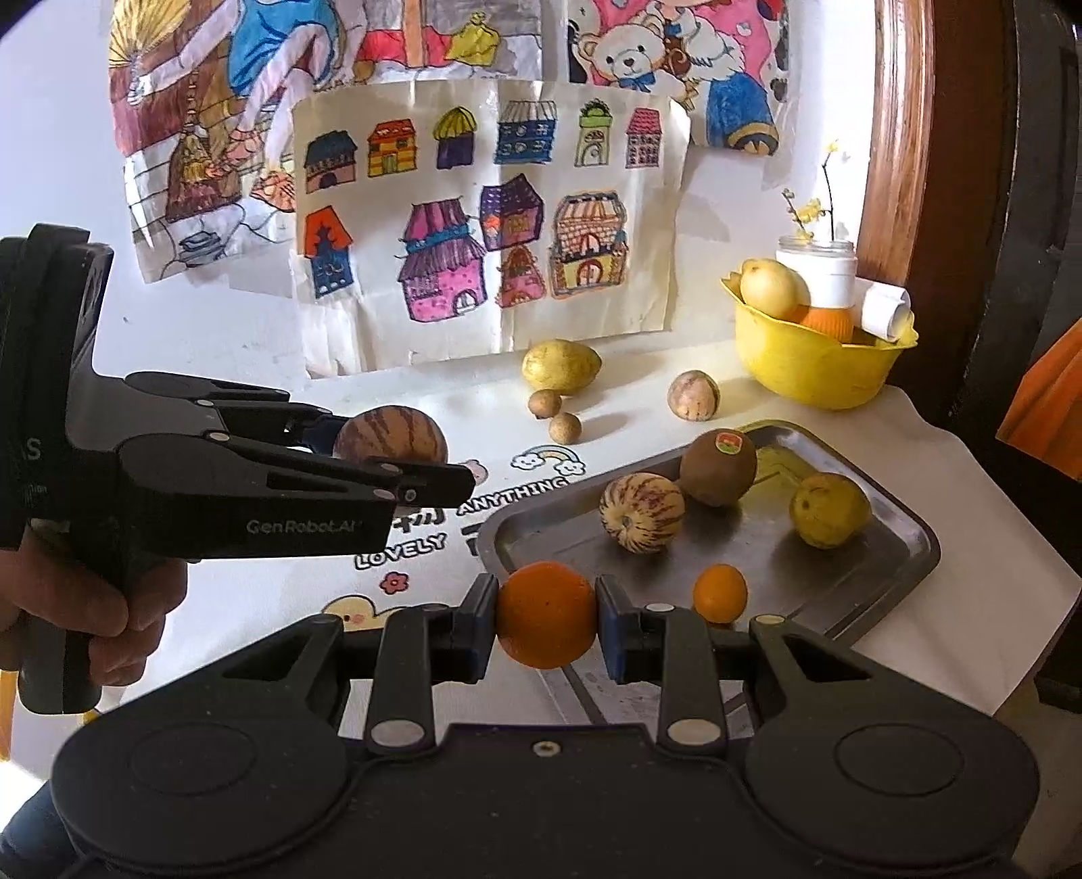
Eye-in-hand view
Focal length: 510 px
Prompt: If the yellow fruit at [828, 508] were pushed toward the left edge of the photo, would it get horizontally farther from the striped fruit at [640, 508]?
(A) no
(B) yes
Response: (A) no

Prompt: If the striped fruit at [640, 508] were moved halfway toward the yellow fruit at [828, 508], would it then be left of the yellow fruit at [828, 508] in the camera's view?
(A) yes
(B) no
Response: (A) yes

